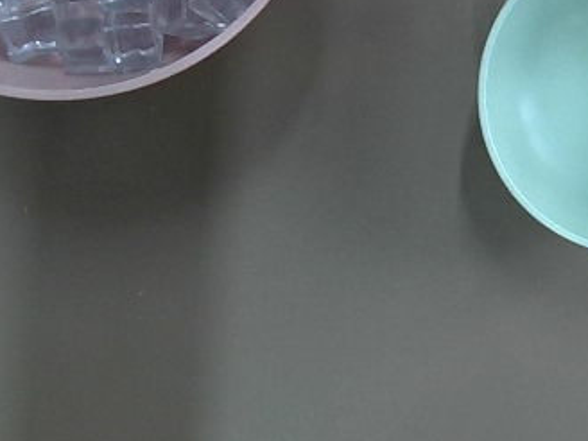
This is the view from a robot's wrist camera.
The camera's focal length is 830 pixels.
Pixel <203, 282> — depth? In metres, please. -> It's 0.402 m away.
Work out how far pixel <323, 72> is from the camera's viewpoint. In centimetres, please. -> The depth is 39.4 cm.
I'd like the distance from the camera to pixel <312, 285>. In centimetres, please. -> It's roughly 39.9 cm from the lens.
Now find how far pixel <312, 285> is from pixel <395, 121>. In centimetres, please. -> Roughly 8.8 cm in a straight line.
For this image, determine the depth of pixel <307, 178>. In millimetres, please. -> 397 mm.
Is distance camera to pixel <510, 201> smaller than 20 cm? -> no
